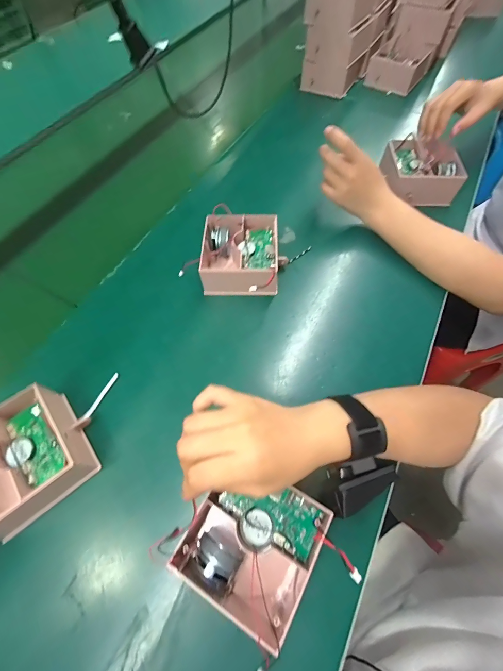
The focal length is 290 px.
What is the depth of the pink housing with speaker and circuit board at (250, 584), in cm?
25.2
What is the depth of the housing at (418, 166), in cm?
47.8
